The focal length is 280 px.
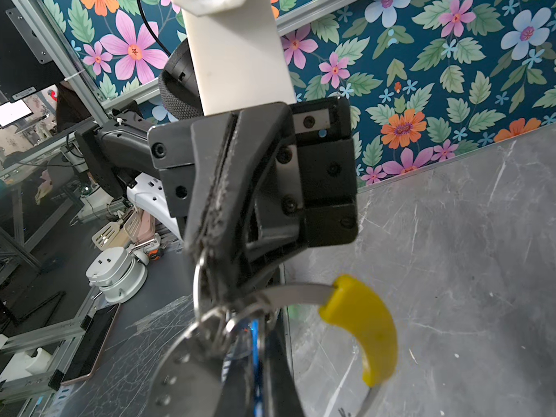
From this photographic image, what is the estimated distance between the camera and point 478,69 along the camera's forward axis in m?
0.619

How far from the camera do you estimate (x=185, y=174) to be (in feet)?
0.472

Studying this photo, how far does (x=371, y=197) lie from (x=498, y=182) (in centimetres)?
22.9

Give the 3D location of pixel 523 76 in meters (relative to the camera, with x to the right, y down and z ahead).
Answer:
(0.536, -0.275, 0.632)

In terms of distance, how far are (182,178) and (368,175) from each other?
68.5 centimetres

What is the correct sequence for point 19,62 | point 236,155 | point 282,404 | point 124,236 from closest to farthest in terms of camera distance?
point 282,404, point 236,155, point 19,62, point 124,236

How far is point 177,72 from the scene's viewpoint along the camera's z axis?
0.199m

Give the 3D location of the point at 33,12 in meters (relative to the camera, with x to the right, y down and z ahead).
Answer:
(-0.471, -0.352, 0.470)

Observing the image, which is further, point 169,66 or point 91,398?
point 91,398

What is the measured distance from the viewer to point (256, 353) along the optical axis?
81mm

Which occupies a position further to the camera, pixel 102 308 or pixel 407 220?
pixel 102 308

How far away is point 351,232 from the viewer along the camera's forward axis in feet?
0.483

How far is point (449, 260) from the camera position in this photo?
486 millimetres

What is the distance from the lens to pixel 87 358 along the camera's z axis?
1.913 feet

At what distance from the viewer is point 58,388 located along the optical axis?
0.563 meters

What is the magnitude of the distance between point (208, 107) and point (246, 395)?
12.2cm

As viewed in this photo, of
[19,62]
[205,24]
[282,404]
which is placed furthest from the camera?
[19,62]

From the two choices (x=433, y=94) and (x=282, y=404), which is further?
(x=433, y=94)

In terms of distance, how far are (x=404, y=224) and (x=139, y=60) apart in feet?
2.094

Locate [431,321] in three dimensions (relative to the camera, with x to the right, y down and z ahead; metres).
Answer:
(0.220, 0.152, 0.429)

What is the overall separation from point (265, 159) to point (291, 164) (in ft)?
0.086

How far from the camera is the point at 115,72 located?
0.563m

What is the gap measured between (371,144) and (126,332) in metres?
0.713
